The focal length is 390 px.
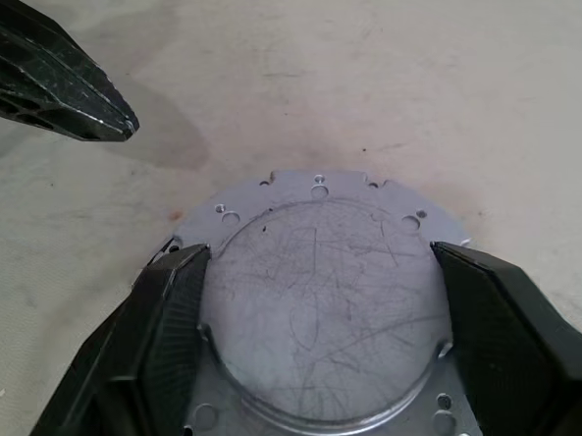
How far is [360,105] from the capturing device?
176 millimetres

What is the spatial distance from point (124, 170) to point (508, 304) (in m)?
0.14

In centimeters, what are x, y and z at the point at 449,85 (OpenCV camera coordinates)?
(7.4, -6.1, 18.1)

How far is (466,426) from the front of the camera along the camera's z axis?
0.256 ft

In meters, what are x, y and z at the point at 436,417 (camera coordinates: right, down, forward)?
(0.030, 0.041, 0.079)

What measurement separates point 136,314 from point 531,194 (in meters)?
0.14

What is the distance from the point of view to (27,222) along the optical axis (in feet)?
0.48

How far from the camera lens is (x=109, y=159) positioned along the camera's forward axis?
16.2 cm

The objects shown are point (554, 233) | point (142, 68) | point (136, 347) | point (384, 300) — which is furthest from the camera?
point (142, 68)

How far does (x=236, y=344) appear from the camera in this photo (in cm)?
8.5

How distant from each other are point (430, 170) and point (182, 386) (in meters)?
0.12

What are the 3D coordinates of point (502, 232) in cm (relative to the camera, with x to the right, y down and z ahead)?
(7.6, 0.5, 13.9)

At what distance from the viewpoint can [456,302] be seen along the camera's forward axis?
0.09m

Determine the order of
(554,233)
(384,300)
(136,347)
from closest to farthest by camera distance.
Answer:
(136,347) < (384,300) < (554,233)

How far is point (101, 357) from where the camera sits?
61mm

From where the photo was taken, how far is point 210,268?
9.8 centimetres

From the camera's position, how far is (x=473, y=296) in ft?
0.26

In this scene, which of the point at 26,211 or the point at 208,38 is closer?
the point at 26,211

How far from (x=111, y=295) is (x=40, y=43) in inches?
3.19

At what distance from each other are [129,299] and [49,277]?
83mm

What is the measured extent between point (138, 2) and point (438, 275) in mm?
222

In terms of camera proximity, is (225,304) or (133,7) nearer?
(225,304)

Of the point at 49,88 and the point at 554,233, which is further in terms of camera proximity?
the point at 554,233
